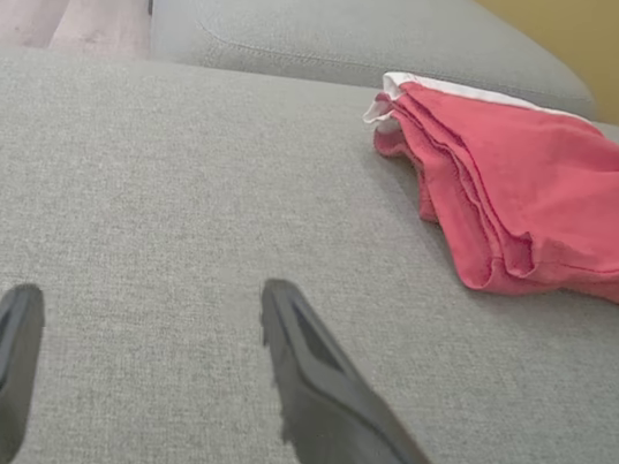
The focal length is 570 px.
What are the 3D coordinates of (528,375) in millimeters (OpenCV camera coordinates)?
(87, 60, 261)

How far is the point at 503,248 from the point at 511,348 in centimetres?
4.4

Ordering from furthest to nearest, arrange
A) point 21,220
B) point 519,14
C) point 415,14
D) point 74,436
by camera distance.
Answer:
point 519,14
point 415,14
point 21,220
point 74,436

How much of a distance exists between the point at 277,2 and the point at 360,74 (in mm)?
156

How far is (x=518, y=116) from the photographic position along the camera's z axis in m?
0.354

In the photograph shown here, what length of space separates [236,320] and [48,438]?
0.089m

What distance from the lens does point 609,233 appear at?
0.309 meters

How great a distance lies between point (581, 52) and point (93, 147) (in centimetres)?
87.0

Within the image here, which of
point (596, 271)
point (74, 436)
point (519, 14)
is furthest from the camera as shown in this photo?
point (519, 14)

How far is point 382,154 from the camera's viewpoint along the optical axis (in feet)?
1.238

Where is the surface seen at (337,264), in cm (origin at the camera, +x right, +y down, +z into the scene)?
(1.2, 1.5, 27.9)

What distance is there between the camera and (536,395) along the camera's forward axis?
0.255 m

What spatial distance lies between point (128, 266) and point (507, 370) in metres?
0.164

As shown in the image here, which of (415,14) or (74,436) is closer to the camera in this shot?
(74,436)

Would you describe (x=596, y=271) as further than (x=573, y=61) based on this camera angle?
No

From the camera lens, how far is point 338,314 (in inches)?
9.98

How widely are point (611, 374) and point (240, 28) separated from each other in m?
0.575

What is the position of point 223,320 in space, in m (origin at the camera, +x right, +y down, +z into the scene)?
(-0.035, 0.036, 0.230)

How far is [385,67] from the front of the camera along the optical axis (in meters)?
0.743

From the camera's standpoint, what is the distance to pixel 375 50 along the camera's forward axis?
74.8cm

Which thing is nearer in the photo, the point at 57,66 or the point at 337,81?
the point at 57,66

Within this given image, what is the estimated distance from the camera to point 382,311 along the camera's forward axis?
263 mm

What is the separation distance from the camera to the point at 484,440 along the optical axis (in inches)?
9.06
